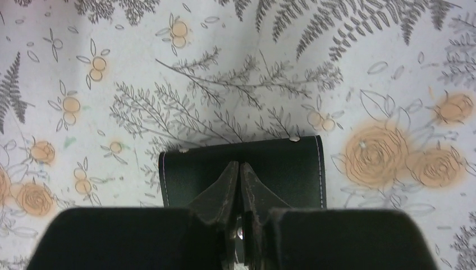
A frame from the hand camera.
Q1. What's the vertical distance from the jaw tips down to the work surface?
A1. 1.9 cm

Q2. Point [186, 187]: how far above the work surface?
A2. 1.7 cm

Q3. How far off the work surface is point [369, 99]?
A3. 0.0 cm

